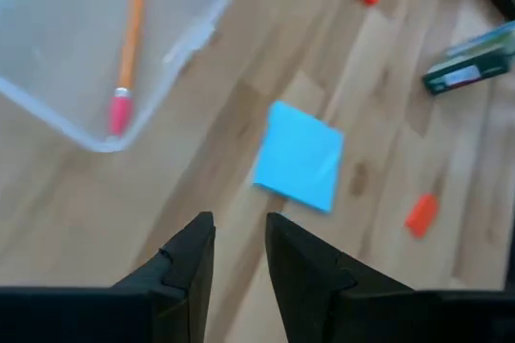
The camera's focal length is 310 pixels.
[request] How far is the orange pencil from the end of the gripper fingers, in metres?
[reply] 0.137 meters
